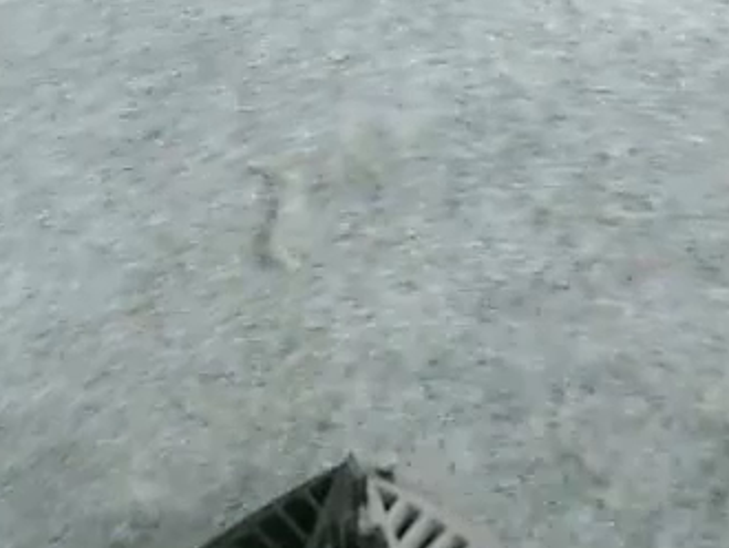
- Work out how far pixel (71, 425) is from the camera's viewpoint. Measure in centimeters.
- I'd estimate 24.7 cm.
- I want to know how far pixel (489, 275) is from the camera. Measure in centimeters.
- I'd say 26.0 cm.
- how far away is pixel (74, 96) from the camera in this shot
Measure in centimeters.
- The camera is 35.6 cm from pixel (74, 96).
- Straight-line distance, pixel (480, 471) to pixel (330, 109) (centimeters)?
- Roughly 14.9 cm in a straight line.
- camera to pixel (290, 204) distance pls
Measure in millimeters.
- Depth: 294 mm.
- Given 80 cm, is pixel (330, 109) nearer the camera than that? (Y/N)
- Y
